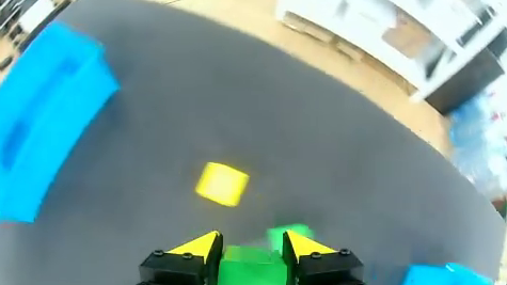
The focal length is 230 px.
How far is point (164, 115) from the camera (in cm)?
23.4
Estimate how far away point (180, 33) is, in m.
0.275
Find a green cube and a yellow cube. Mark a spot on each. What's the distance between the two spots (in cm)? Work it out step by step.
Green cube: pixel (251, 278), depth ~ 9.1 cm
Yellow cube: pixel (223, 181), depth ~ 19.2 cm
Difference in the image plane ~ 4.2 cm
Depth difference = 19.2 - 9.1 = 10.1 cm
Straight-line distance = sqrt(difference in the image plane**2 + depth difference**2) = sqrt(4.2**2 + 10.1**2) = 10.9 cm
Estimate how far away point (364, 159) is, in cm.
24.8
